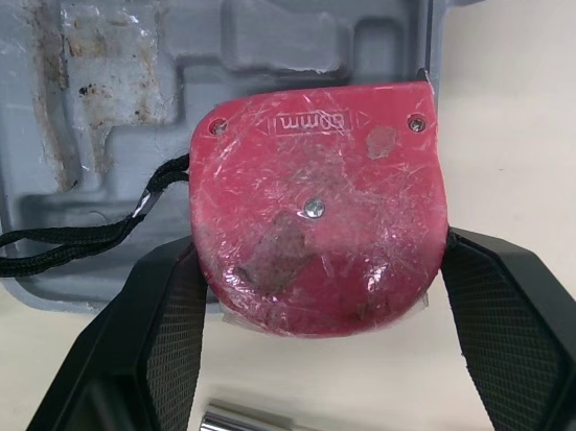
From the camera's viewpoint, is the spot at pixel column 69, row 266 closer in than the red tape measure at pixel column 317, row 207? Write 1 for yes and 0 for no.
0
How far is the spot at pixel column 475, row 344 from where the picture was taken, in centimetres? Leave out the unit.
9
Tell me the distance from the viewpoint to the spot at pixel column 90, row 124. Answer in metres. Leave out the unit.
0.12
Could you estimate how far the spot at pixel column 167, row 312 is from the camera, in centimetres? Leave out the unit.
7
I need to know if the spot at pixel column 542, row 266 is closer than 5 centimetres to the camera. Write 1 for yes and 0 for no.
0
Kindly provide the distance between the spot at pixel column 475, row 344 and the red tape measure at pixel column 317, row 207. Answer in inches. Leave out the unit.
2
